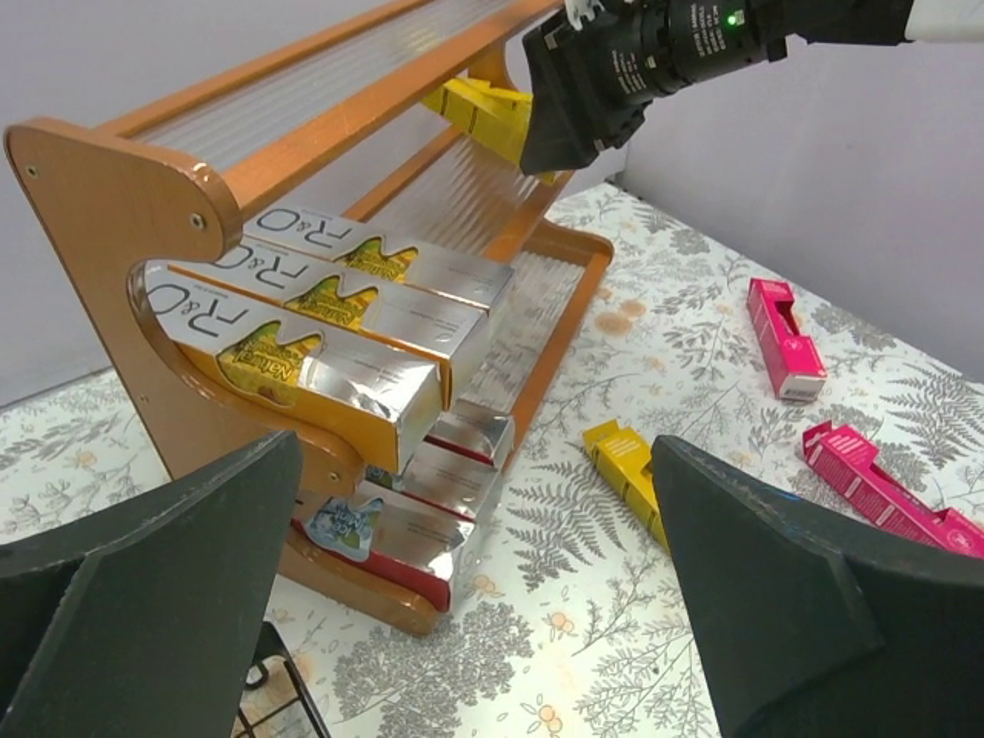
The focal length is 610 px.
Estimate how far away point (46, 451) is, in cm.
49.5
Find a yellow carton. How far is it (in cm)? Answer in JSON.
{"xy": [620, 452], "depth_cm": 48.2}
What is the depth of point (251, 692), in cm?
36.7
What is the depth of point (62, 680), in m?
0.067
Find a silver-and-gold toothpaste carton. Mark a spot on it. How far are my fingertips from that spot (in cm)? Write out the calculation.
Where the fingertips would meet: at (474, 447), depth ≈ 14.9 cm
Silver-and-gold toothpaste carton: at (335, 380), depth ≈ 28.9 cm
Ahead = object depth - fingertip depth = 28.9 - 14.9 = 14.0 cm
Right of the fingertips ≈ -6.8 cm
Down from the fingertips ≈ -1.5 cm
Total distance = √(ahead² + right² + down²) = √(14.0² + (-6.8)² + (-1.5)²) = 15.6 cm
